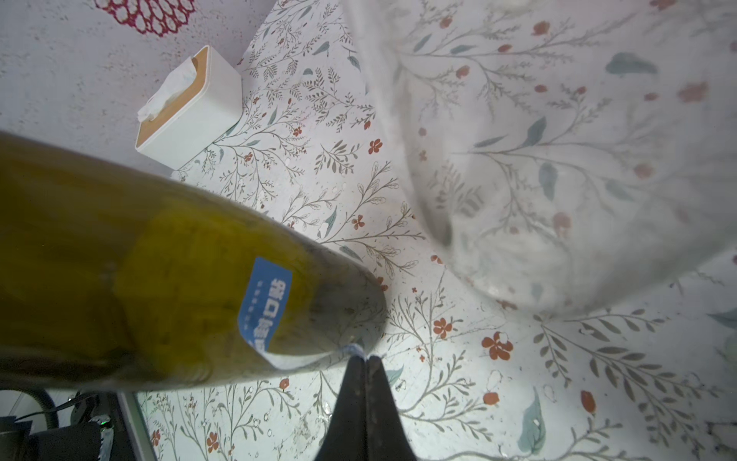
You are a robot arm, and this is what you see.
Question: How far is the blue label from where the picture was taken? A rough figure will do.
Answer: 102 millimeters.

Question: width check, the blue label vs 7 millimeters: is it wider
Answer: Yep.

